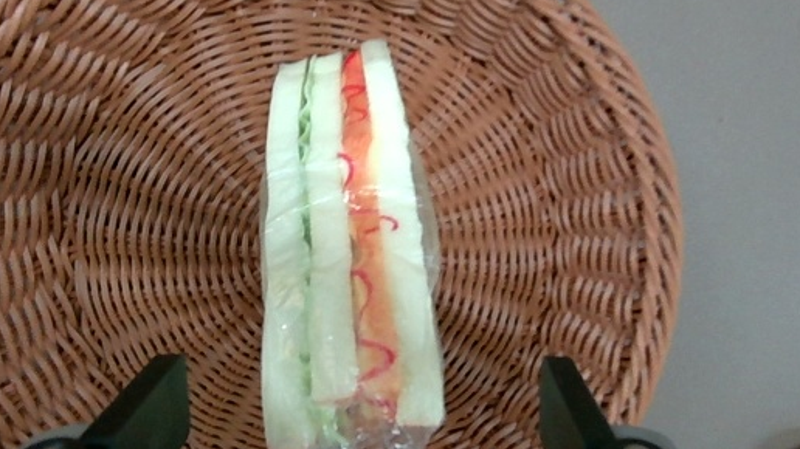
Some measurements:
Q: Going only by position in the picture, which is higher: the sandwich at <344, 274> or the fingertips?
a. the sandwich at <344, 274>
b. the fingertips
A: a
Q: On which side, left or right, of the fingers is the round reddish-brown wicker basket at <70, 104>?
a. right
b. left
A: b
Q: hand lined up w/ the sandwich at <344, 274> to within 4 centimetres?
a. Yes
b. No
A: a
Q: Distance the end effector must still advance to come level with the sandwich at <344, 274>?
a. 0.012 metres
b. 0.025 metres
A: a
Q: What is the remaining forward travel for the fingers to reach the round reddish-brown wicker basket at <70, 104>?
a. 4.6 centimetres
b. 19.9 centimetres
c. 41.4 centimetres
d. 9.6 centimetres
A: d
